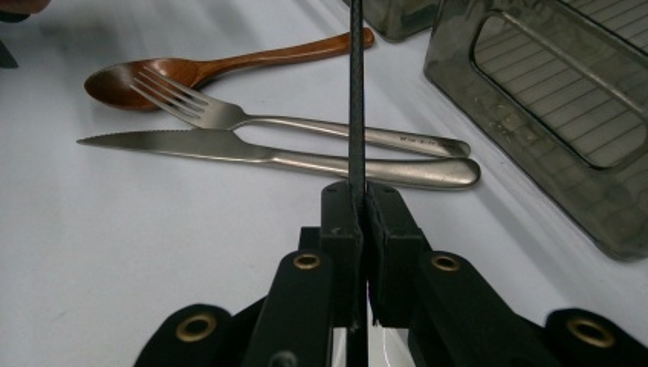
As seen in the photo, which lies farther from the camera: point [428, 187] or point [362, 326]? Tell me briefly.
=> Looks like point [428, 187].
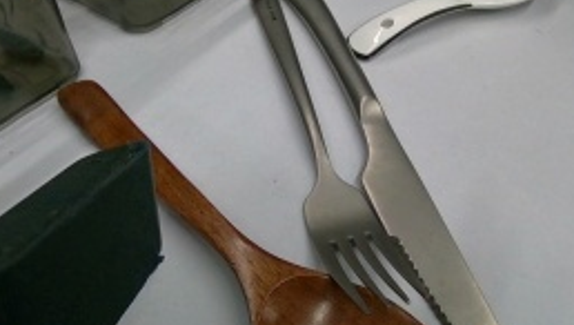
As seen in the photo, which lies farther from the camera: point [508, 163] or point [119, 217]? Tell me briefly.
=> Looks like point [508, 163].
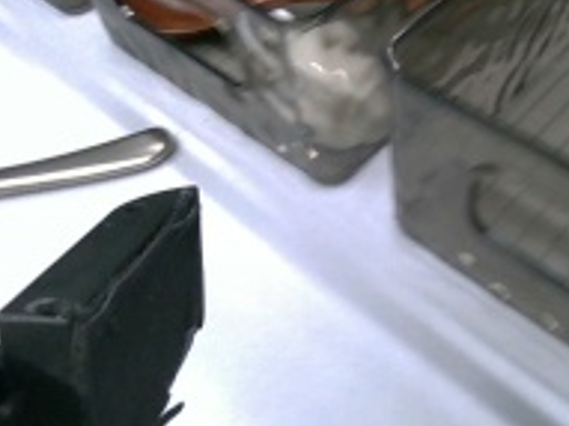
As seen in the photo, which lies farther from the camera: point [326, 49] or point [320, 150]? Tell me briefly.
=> Looks like point [320, 150].
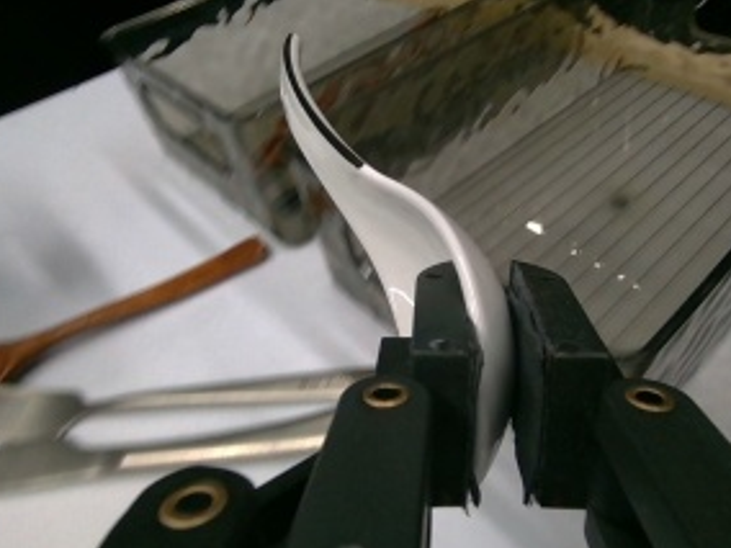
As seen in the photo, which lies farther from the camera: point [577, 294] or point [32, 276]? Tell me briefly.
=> Looks like point [32, 276].
